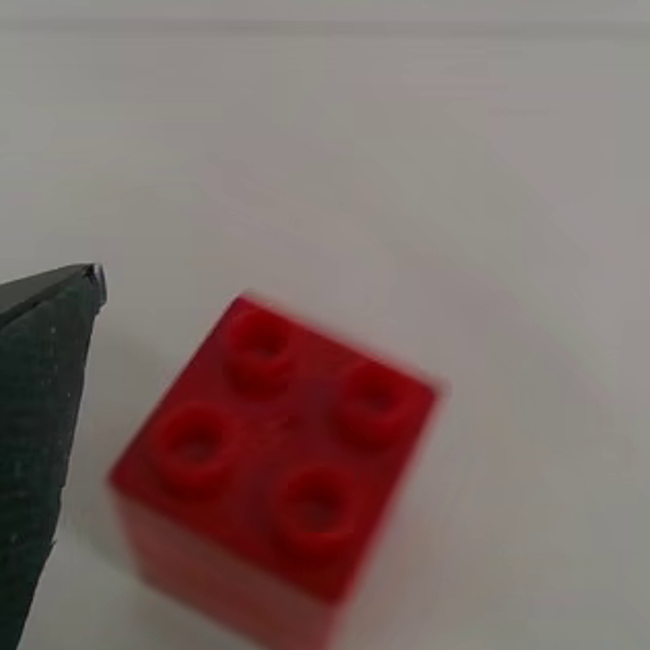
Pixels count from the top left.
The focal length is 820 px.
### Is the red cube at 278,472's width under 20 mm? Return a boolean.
false

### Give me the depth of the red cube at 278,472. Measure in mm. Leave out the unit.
104

